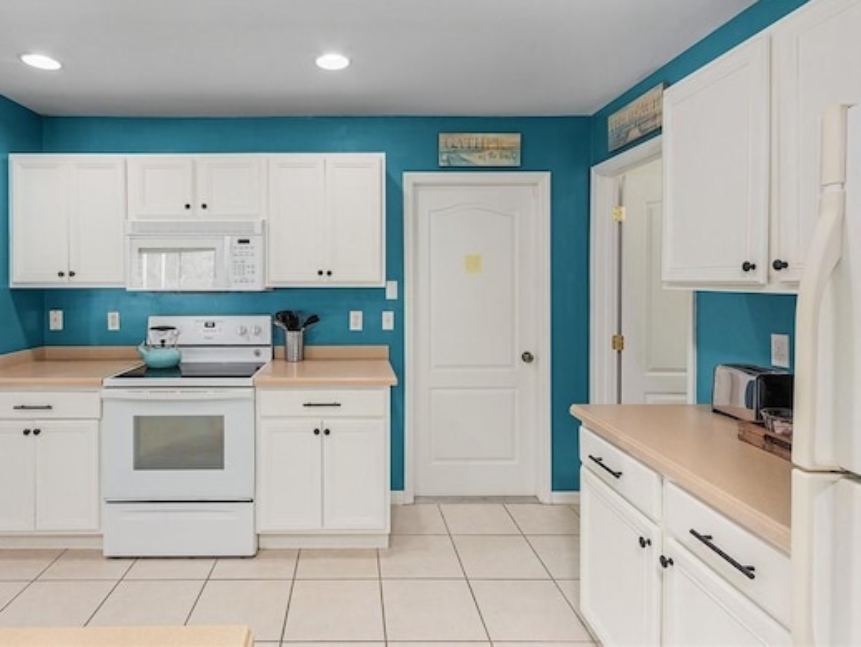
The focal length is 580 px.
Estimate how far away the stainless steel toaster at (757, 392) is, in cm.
204.6
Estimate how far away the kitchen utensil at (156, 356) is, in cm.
336.7
